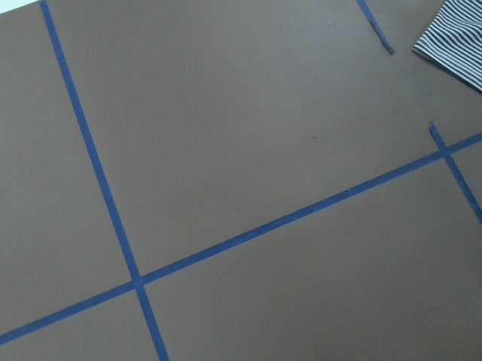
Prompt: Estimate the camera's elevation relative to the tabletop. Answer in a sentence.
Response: The camera is at 41 centimeters.

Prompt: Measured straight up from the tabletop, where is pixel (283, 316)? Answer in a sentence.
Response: It's 0 centimeters up.

